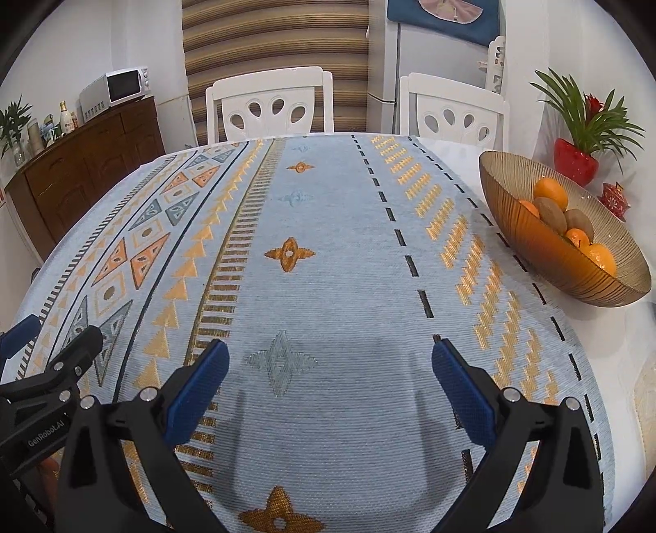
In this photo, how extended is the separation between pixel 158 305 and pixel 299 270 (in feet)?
0.42

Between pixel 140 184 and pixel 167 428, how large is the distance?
515 mm

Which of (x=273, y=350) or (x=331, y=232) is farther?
(x=331, y=232)

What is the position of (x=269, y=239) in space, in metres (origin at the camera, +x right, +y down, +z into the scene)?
(-0.057, -0.031, 0.234)

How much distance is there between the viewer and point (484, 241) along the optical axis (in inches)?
9.10

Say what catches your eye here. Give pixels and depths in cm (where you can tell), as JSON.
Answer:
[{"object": "green plant", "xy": [576, 160]}, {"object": "ribbed amber bowl", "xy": [529, 242], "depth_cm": 15.7}, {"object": "light blue patterned tablecloth", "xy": [340, 230], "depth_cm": 24.2}]

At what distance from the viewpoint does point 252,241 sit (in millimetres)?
234

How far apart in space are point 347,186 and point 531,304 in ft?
0.82

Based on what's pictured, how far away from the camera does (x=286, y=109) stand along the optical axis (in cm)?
58.4

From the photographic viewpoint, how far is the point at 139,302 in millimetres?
179

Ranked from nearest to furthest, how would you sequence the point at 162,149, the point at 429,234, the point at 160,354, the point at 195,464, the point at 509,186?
the point at 195,464, the point at 160,354, the point at 429,234, the point at 509,186, the point at 162,149

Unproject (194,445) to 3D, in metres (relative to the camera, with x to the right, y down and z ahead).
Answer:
(-0.078, 0.100, 0.105)

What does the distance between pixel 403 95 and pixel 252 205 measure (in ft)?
1.75

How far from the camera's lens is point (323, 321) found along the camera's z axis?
0.557 ft

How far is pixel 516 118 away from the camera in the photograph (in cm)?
54.0

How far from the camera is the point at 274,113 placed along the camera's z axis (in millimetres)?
612

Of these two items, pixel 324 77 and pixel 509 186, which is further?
pixel 324 77

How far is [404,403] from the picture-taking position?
0.417 feet
